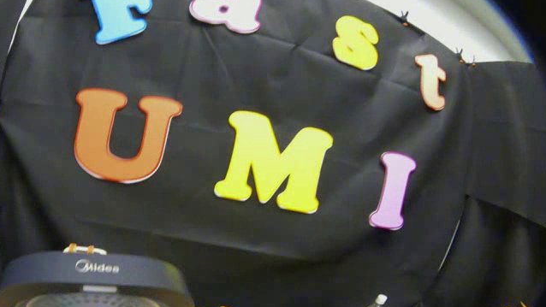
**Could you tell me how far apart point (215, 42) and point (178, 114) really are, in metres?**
Straight line: 0.281 m.

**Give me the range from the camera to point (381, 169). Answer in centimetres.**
Maybe 89.2 cm.

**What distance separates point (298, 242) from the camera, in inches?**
Looks like 32.6 in.

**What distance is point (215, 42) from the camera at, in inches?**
Its depth is about 29.9 in.

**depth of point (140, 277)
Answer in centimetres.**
Somewhere near 18.3 cm.

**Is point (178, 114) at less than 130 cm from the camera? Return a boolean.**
True

